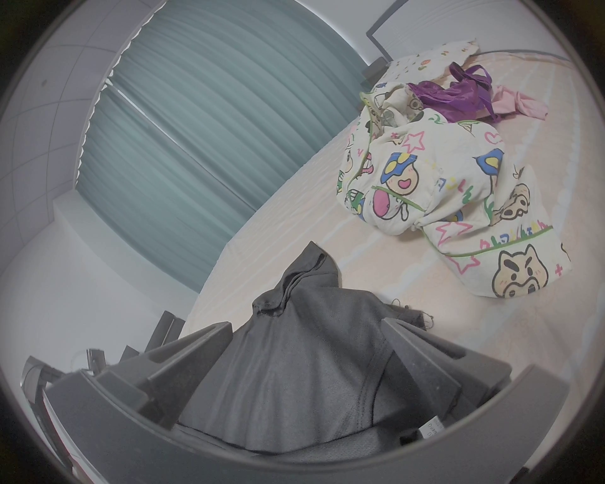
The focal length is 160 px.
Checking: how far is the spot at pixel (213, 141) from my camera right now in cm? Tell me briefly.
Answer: 118.5 cm, roughly.
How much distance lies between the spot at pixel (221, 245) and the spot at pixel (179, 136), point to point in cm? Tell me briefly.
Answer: About 122.3 cm, straight-line.
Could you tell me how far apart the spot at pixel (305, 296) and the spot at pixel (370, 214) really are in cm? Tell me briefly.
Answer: approx 11.2 cm
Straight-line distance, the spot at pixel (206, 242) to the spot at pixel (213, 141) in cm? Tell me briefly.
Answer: Just about 111.2 cm.
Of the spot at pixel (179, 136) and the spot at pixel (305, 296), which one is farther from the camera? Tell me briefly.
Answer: The spot at pixel (179, 136), by depth.
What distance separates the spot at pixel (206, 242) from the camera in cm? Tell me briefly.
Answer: I'd say 174.9 cm.
